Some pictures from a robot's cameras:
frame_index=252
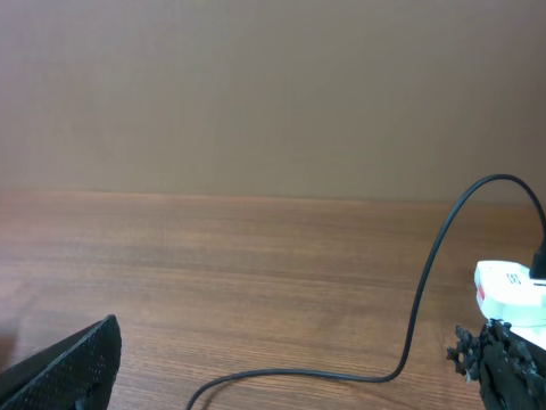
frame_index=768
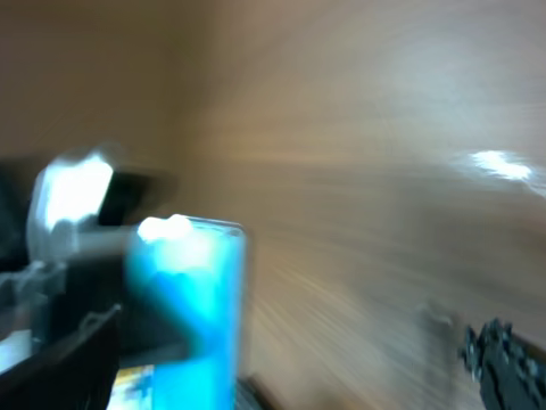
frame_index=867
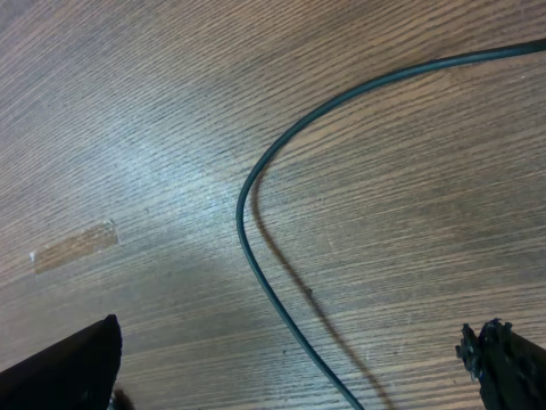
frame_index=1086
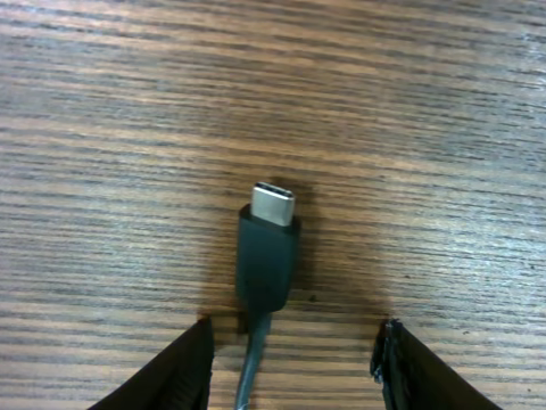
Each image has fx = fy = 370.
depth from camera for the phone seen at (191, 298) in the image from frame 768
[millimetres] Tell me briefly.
Looks like 184mm.

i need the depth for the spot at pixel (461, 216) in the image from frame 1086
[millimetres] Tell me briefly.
Maybe 77mm.

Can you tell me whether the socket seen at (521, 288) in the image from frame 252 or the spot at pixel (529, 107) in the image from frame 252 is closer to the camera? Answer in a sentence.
The socket seen at (521, 288) in the image from frame 252 is closest.

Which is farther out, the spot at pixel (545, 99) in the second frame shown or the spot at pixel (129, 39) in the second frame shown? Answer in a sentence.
That would be the spot at pixel (129, 39) in the second frame shown.

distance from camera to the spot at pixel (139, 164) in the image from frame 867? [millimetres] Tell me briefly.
Somewhere near 233mm.

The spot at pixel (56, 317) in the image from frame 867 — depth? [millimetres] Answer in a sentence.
I'd say 286mm.

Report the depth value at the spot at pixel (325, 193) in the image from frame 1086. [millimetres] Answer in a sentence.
It's about 75mm away.

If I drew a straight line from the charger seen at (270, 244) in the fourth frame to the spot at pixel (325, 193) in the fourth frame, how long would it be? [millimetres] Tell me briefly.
approx 15mm

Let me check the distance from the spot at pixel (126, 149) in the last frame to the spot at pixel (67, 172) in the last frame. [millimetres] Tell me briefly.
Straight line: 14mm.

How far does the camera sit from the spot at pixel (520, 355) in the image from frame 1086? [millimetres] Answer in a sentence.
Its depth is about 100mm.

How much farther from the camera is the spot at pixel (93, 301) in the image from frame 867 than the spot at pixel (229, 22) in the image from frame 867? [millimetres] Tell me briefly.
About 74mm.

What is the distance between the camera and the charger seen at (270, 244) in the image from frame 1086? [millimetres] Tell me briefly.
Somewhere near 75mm.

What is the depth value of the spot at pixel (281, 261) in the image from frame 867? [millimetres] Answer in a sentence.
That's 204mm.

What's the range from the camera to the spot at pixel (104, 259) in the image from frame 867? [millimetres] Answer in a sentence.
It's about 257mm away.

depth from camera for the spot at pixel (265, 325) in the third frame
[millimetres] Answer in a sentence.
I'd estimate 215mm.

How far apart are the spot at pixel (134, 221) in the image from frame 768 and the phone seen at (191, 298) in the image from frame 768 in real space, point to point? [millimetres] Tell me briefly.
Approximately 91mm.

